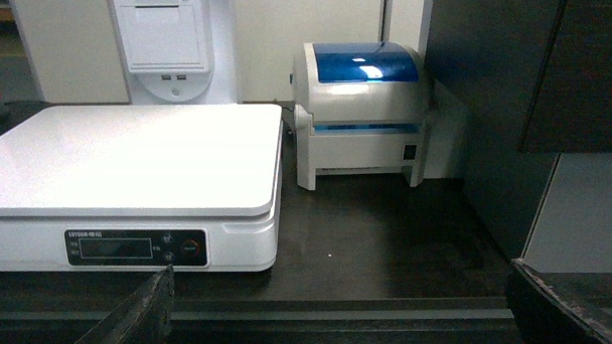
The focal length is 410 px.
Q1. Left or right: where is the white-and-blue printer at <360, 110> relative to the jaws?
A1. right

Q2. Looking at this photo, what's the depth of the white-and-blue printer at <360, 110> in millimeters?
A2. around 493 millimeters

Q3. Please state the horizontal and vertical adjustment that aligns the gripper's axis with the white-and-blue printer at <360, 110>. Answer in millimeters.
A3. 62 millimeters right; 94 millimeters down

